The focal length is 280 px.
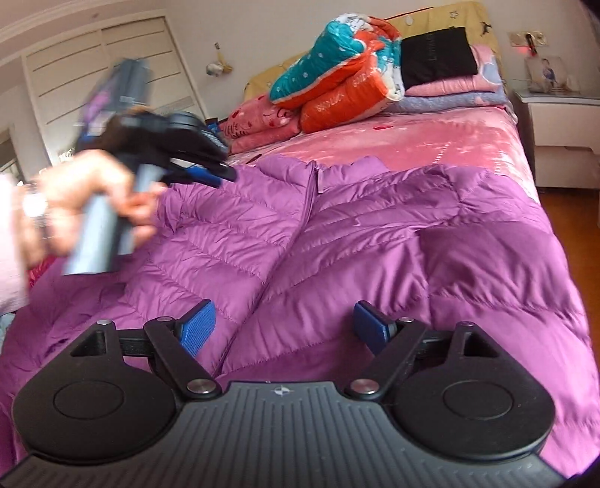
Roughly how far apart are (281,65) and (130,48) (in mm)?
1574

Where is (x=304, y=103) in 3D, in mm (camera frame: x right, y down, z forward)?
(45, -686, 1226)

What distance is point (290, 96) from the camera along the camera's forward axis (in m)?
1.19

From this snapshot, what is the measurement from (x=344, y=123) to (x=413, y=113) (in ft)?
1.04

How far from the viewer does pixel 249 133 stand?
1.55 meters

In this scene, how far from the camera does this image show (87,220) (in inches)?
5.73

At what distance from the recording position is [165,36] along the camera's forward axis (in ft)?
6.51

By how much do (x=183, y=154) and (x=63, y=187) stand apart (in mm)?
100

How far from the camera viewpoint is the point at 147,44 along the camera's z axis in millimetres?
1878

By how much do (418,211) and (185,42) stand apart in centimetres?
288.5

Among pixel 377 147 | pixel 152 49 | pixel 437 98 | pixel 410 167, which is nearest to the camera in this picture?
pixel 410 167

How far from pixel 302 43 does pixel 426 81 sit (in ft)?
3.39

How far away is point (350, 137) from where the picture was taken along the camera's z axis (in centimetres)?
90.9

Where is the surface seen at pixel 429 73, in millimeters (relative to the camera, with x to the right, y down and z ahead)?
(528, -667, 841)

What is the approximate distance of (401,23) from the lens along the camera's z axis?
101.7cm

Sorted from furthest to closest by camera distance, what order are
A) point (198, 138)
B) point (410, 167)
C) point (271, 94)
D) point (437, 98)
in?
1. point (271, 94)
2. point (437, 98)
3. point (410, 167)
4. point (198, 138)

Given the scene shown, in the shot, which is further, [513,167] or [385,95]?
[385,95]

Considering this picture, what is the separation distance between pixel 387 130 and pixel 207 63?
2039 millimetres

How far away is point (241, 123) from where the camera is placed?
5.087 feet

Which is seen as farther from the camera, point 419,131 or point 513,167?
point 419,131

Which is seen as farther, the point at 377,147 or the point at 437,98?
the point at 437,98

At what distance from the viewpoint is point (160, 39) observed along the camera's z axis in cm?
195.5

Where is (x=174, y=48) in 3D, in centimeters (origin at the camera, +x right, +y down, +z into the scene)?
(-121.6, -197.1, 208.9)
